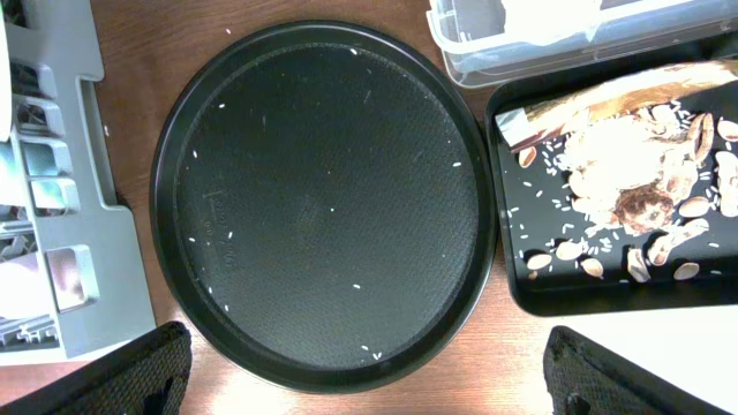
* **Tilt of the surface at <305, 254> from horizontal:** 0°
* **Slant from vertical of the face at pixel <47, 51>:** 3°
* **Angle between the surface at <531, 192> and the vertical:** 89°
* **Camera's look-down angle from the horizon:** 74°
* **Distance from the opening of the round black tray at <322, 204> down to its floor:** 0.6 in
